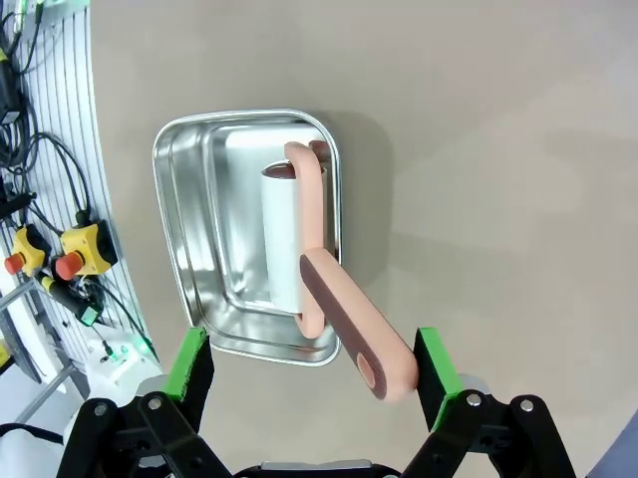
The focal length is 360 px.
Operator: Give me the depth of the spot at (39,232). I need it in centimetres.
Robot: About 59.7 centimetres
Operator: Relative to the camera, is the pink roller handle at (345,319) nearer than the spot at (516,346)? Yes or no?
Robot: Yes
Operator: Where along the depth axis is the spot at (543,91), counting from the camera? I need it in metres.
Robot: About 0.192 metres
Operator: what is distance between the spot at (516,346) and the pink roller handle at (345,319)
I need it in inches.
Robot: About 8.0 inches
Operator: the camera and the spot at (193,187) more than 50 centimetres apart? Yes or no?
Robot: No
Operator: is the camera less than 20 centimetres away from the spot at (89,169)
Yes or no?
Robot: No
